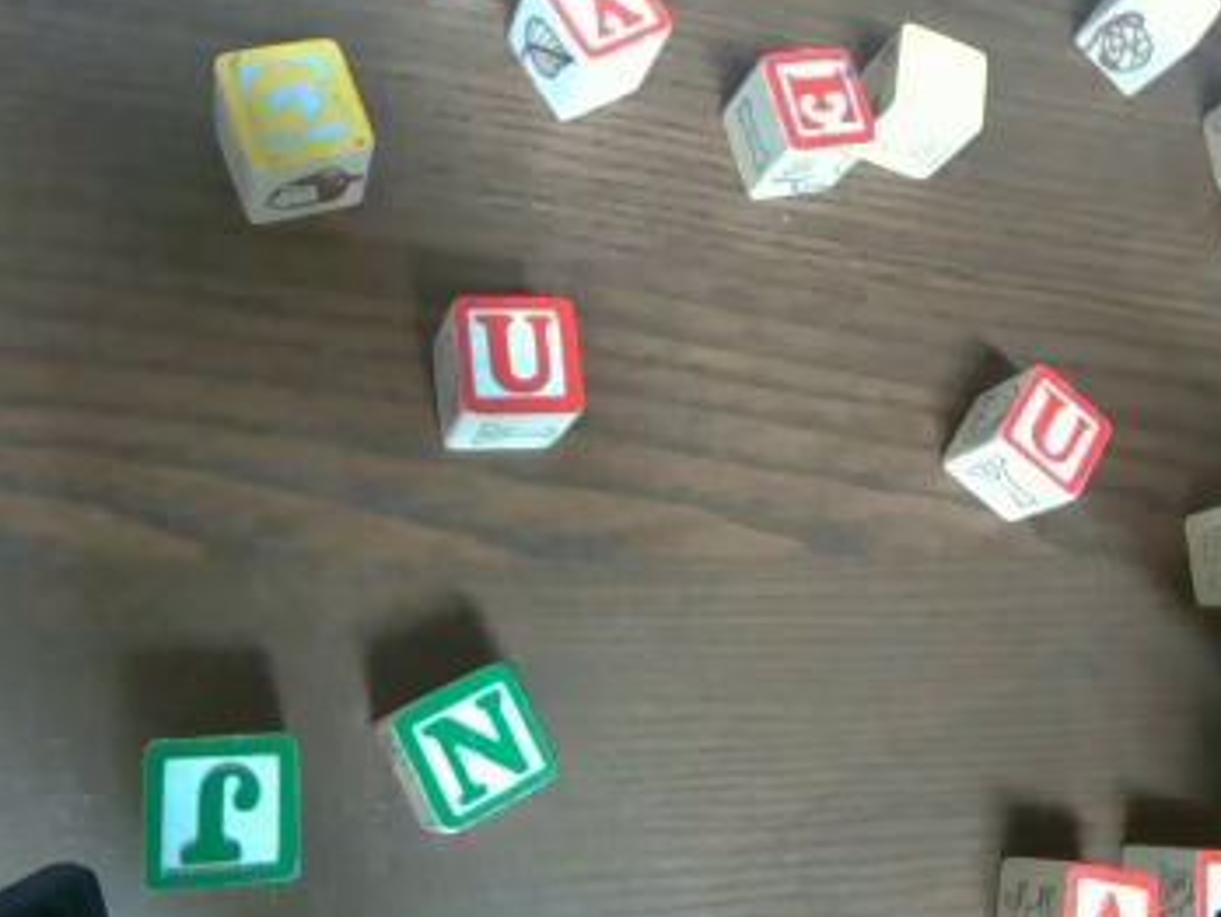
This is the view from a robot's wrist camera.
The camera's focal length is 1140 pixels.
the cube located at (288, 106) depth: 0.27 meters
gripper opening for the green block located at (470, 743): 0.03 meters
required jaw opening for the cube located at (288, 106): 0.03 meters
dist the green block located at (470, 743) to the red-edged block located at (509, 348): 0.09 meters
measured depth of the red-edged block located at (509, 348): 0.28 meters
